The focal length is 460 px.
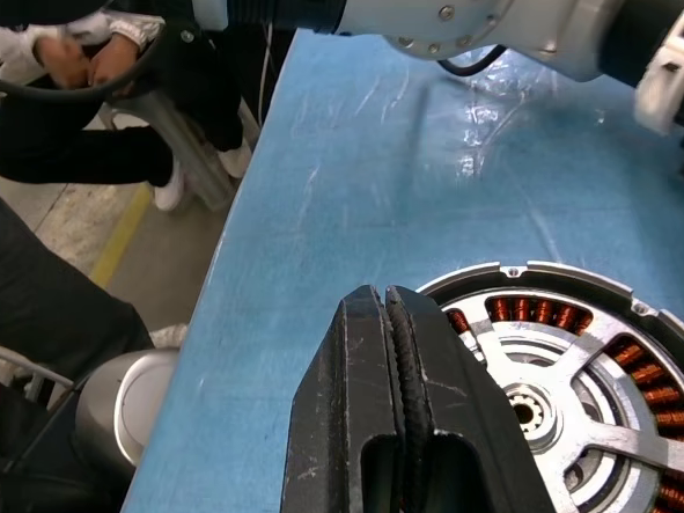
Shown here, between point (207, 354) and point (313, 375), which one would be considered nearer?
point (313, 375)

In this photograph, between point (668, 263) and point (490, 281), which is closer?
point (490, 281)

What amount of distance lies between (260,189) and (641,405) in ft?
0.649

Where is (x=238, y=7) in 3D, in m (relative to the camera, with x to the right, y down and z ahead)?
(-0.039, -0.095, 0.173)

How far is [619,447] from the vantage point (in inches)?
4.40

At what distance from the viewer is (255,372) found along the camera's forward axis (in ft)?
0.602

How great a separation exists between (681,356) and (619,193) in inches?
3.52

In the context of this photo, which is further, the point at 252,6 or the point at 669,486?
the point at 252,6

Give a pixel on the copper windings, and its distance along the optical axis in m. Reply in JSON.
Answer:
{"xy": [543, 315], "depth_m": 0.140}

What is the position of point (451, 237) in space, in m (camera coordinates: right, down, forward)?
(0.047, -0.008, 0.200)

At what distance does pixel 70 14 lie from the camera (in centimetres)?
16.9

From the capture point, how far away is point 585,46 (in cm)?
17.6

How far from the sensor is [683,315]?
0.511 feet

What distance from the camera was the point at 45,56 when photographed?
0.904 m

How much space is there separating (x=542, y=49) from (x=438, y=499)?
0.185 m

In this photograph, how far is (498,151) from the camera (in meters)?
0.223

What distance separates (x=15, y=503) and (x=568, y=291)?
11.52 inches

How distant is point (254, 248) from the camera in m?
0.226
